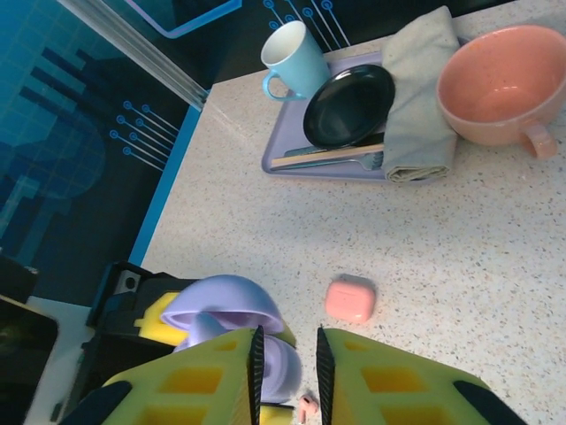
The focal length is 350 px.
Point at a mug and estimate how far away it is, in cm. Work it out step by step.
Location: (292, 53)
Edges: (273, 33), (306, 98)
Span in pixels = √((306 − 273)² + (98 − 33)²) = 73 px
Physical span ≈ 11.5 cm
Depth = focal length × physical span / span in pixels = 350 × 11.5 / 73 = 55.1 cm
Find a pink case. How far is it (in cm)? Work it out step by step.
Location: (350, 301)
Edges: (326, 295), (373, 307)
Span in pixels = √((373 − 326)² + (307 − 295)²) = 49 px
Physical span ≈ 5.7 cm
Depth = focal length × physical span / span in pixels = 350 × 5.7 / 49 = 40.7 cm
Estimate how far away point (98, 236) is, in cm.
72.4
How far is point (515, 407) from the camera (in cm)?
29.8
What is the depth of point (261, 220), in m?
0.56
